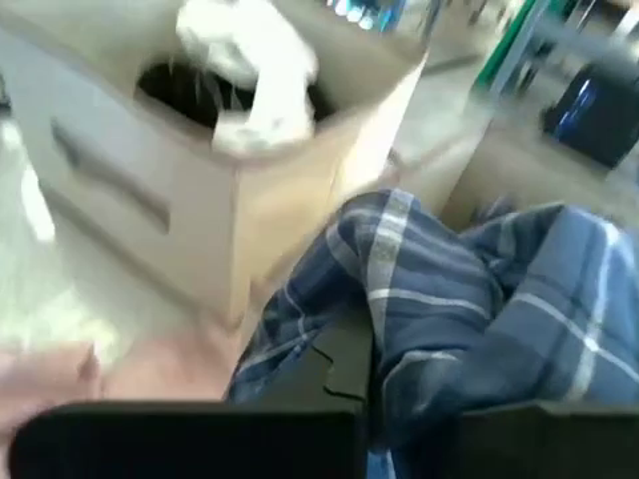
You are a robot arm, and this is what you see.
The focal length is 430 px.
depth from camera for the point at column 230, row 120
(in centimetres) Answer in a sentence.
It's roughly 42.6 centimetres from the lens.
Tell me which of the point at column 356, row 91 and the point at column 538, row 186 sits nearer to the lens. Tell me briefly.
the point at column 538, row 186
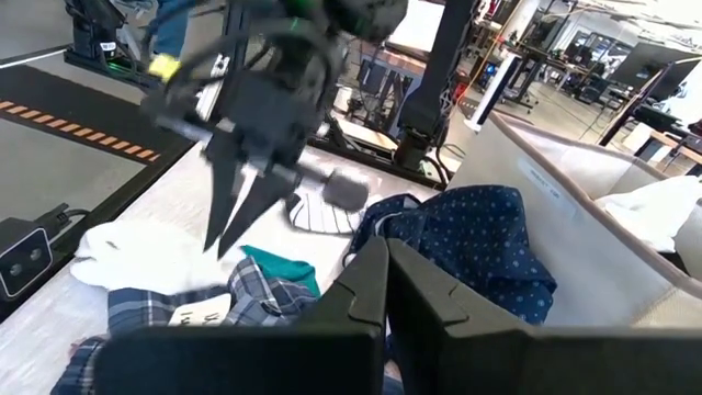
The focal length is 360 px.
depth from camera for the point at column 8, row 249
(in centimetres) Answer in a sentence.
It's roughly 26.6 centimetres from the lens.
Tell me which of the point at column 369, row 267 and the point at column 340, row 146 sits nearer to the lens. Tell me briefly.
the point at column 369, row 267
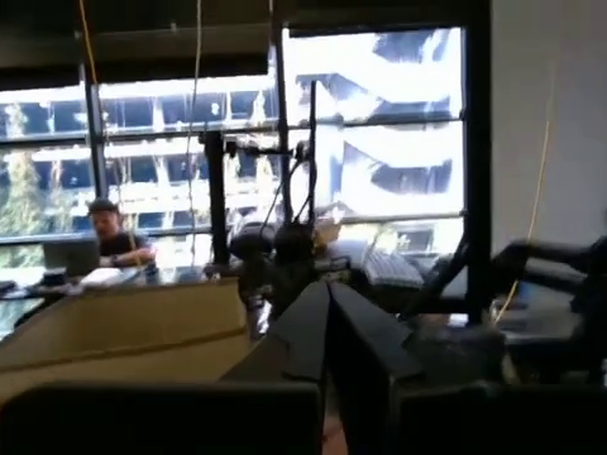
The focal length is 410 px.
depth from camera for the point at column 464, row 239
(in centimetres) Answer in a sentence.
It's roughly 78.1 centimetres from the lens.
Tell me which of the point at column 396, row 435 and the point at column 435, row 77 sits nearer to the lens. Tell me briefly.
the point at column 396, row 435
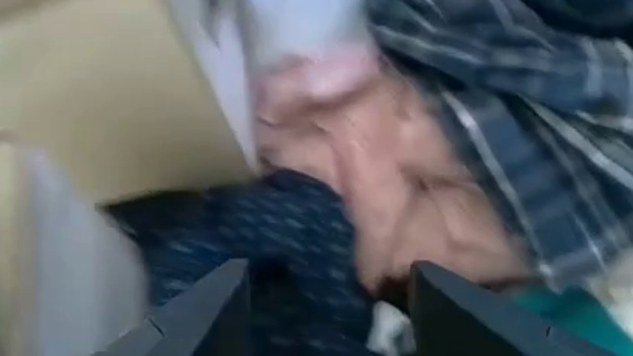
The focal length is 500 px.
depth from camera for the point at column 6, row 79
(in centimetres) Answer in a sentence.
It's roughly 26.5 centimetres from the lens.
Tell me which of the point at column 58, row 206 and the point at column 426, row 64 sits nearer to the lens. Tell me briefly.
the point at column 58, row 206
